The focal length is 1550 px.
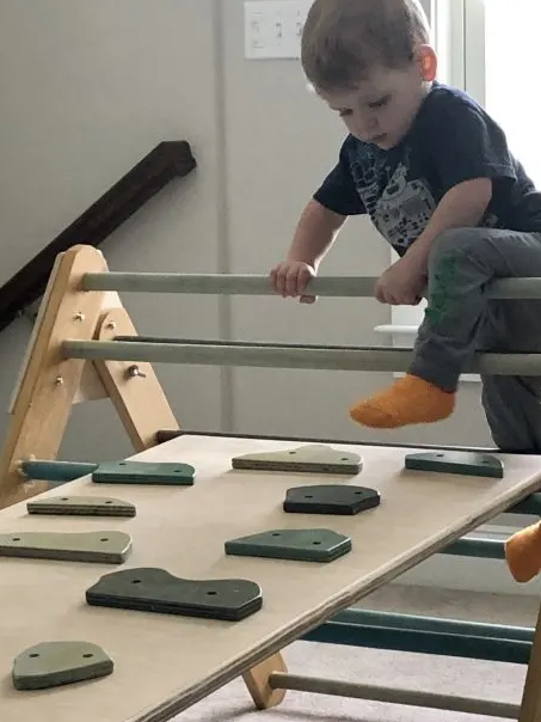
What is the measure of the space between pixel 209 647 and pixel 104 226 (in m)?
1.93

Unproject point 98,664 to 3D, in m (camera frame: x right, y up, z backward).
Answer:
(-0.11, -0.20, -1.02)

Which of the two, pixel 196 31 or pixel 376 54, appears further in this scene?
pixel 196 31

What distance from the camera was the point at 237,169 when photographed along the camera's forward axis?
2874 millimetres

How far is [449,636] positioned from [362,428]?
1.17m

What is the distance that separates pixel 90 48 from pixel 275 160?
0.43 m

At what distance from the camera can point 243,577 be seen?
4.08 feet

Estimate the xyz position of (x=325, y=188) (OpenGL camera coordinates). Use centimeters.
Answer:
(7, 22, -195)

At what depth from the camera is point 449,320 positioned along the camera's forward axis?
1653mm

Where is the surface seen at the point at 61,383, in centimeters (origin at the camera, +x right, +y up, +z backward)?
(-25, -3, -188)

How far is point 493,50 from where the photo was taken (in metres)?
2.74

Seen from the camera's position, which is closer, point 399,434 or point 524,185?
point 524,185

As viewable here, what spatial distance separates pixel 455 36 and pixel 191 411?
85 cm

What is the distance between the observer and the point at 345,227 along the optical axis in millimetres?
2805

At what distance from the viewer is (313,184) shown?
282 cm

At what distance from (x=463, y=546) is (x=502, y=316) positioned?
0.27 metres

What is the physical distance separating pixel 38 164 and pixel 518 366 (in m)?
1.60

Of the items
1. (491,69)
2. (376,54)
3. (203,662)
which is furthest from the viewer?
(491,69)

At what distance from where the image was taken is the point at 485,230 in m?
1.69

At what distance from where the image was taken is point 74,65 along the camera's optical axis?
2.98 meters

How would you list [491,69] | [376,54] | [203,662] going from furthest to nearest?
[491,69] → [376,54] → [203,662]

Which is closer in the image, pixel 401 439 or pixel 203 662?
pixel 203 662

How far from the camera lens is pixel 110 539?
53.9 inches
